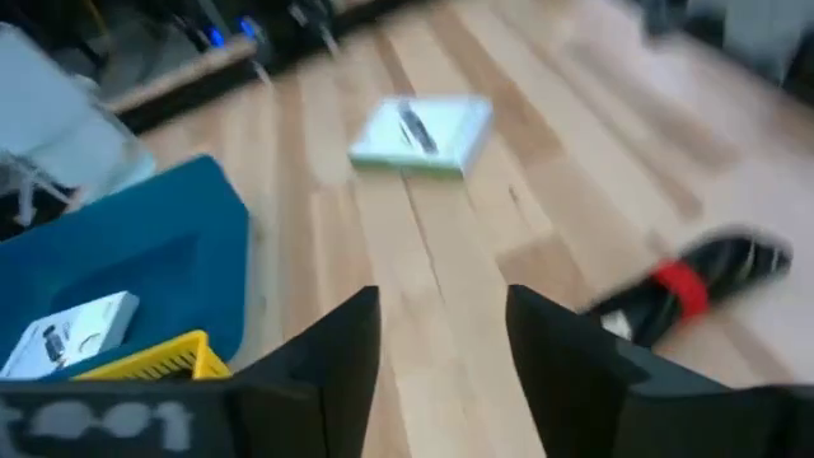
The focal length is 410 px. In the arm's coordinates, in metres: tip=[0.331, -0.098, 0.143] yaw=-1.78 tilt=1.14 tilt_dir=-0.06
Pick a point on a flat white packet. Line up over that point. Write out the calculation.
Flat white packet: at (420, 132)
Where the gripper would land: below the image
Error right in the image ≈ -0.036 m
Error up in the image ≈ 0.265 m
Image right, in the arm's axes = (cos(yaw), sin(yaw)) = (cos(-1.78), sin(-1.78)) = (-0.208, -0.978)
Image up, in the arm's axes = (-sin(yaw), cos(yaw)) = (0.978, -0.208)
Move = error right × image right + error up × image up = -0.036 × (-0.208, -0.978) + 0.265 × (0.978, -0.208) = (0.267, -0.020) m
Target = tip + move = (0.331, -0.098) + (0.267, -0.020) = (0.598, -0.118) m
Distance to move = √(0.267² + (-0.020)²) = 0.268 m
Lined up to begin with (within 0.02 m)? 0.268 ≥ 0.02, so no
